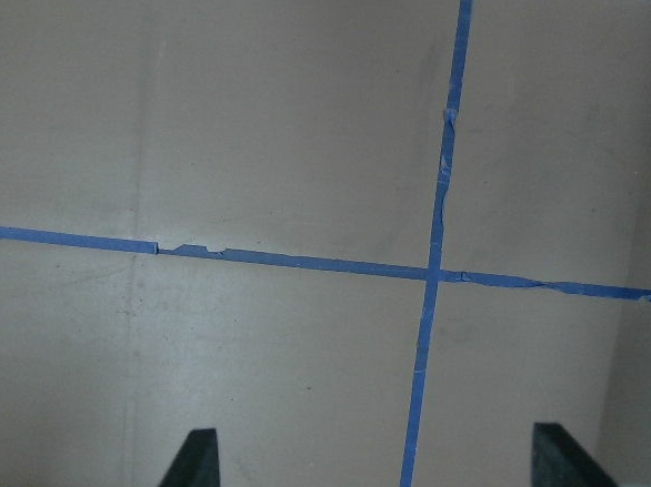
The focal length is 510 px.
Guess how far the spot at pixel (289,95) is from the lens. about 41.7 cm
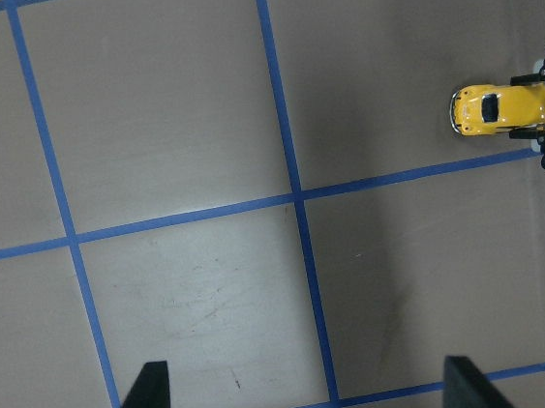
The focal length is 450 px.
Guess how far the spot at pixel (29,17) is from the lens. about 43.5 cm
